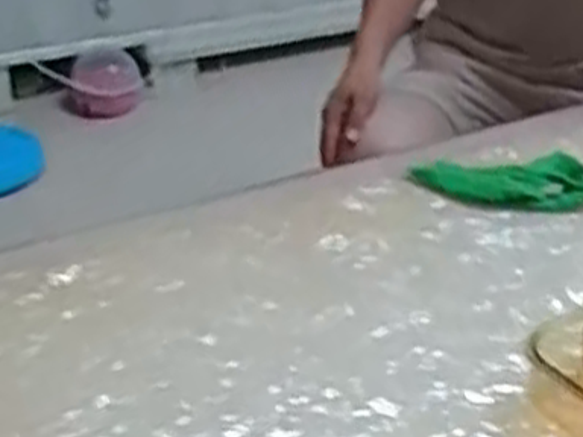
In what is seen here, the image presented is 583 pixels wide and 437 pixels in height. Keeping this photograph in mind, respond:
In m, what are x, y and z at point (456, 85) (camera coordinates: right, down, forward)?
(0.239, -0.193, 1.587)

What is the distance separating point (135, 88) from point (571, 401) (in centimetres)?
169.1

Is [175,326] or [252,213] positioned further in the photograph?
[252,213]

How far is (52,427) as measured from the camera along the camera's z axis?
32.83 inches

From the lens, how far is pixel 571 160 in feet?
3.93

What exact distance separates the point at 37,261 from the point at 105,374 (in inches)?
7.91

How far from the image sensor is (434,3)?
1553mm

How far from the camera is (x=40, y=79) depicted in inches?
86.33

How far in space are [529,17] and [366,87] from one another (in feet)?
1.19

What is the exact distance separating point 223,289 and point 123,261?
0.316 ft

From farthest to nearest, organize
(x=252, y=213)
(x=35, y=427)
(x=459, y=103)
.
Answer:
(x=459, y=103)
(x=252, y=213)
(x=35, y=427)

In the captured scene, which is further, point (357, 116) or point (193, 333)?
point (357, 116)

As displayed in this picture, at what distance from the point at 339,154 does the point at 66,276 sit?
448 millimetres

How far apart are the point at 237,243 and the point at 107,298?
6.43 inches

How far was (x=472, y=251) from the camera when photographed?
107.5 centimetres

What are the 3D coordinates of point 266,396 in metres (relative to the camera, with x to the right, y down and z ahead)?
(-0.020, 0.142, 0.863)

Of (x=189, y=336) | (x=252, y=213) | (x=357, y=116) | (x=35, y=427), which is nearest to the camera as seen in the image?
(x=35, y=427)

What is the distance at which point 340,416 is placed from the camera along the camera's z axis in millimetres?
848

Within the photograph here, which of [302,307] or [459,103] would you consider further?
[459,103]

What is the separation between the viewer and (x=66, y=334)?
92.0 cm

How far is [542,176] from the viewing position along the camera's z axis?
1.16 m

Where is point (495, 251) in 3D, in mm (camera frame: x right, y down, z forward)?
(202, 32, 1071)

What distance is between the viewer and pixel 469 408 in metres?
0.86
